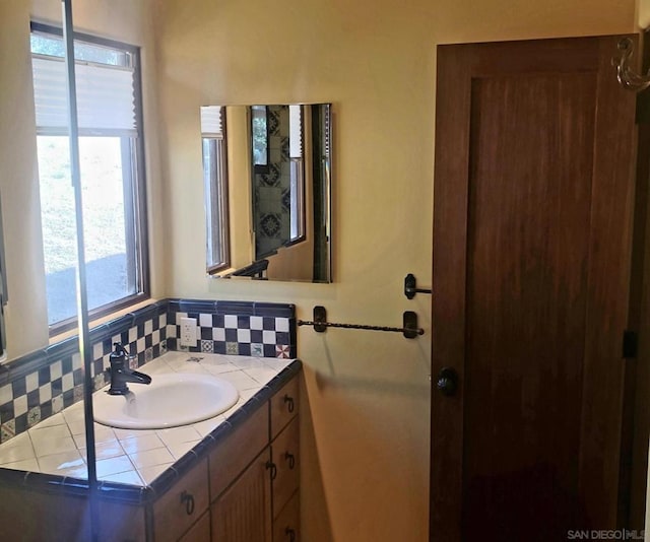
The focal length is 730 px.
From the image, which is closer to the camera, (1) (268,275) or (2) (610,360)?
(2) (610,360)

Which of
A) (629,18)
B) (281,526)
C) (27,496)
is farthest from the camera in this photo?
(281,526)

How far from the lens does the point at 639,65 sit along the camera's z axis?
217cm

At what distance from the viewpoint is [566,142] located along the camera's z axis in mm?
2258

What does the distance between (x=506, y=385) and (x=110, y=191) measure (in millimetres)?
1521

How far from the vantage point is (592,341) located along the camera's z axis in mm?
2318

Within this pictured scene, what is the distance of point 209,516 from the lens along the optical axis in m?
2.11

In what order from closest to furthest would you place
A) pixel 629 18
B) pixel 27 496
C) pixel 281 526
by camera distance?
pixel 27 496
pixel 629 18
pixel 281 526

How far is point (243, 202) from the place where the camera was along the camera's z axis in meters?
2.73

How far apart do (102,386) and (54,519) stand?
1.98 ft

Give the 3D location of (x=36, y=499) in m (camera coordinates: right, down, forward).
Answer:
(-0.76, 0.60, 1.92)

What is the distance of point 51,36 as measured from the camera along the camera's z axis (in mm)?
2195

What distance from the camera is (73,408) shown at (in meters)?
2.30

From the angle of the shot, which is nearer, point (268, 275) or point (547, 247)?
point (547, 247)

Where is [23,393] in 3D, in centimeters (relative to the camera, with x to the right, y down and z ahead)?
(-87, 35, 211)

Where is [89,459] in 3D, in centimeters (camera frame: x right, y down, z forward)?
(-59, 47, 184)

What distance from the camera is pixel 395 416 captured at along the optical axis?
2699 millimetres

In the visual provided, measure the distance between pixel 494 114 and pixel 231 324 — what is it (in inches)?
49.3

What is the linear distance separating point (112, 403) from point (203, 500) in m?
0.48

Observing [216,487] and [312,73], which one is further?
[312,73]

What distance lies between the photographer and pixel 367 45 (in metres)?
2.53

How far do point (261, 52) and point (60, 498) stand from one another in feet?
5.36

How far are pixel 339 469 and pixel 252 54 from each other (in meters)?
1.58
